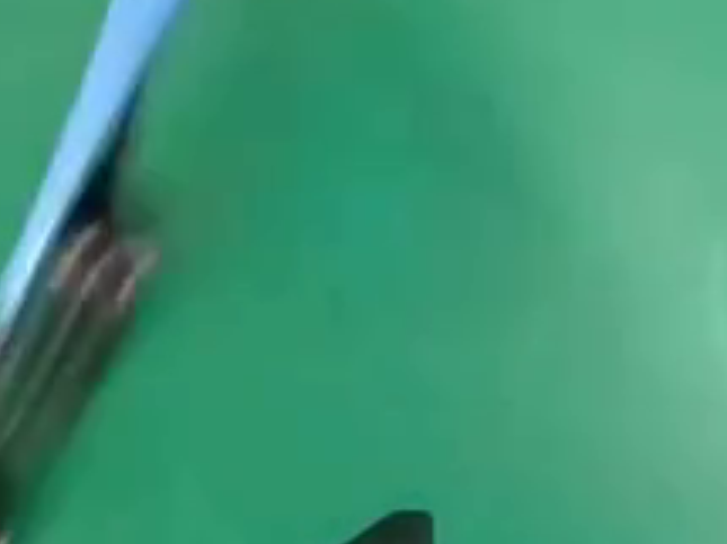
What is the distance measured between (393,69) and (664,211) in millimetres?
65

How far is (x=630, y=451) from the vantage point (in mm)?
208

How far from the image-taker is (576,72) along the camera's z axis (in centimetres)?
23.4

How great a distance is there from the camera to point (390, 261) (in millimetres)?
228

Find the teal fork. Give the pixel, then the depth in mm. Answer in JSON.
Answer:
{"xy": [59, 268], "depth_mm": 241}

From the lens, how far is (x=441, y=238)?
0.23m

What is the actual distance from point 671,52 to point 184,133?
105mm

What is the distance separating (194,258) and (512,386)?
0.234 feet

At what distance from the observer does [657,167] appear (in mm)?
225

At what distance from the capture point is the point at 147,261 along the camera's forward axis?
0.24 meters

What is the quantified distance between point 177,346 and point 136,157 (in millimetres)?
43

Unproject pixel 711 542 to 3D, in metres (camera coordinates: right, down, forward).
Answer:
(0.067, 0.052, 0.200)

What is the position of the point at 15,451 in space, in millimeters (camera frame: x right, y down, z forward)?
(-68, 37, 230)

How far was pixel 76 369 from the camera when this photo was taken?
23.3 cm

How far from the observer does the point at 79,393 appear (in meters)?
0.23
